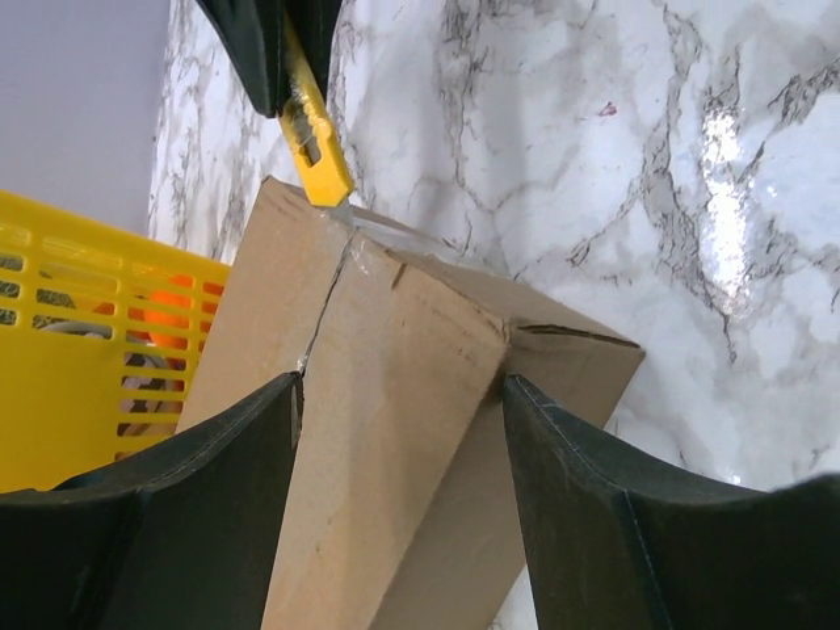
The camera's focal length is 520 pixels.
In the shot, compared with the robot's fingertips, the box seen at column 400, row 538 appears lower.
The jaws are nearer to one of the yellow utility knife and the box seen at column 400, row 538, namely the box.
